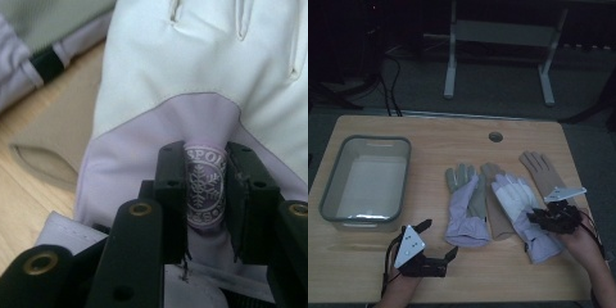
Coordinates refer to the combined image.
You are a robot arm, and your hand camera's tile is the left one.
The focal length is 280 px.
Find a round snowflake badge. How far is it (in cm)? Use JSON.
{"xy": [203, 188], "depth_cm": 9.0}
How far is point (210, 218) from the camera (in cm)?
8.9
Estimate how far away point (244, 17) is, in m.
0.100
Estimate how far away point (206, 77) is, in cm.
9.5
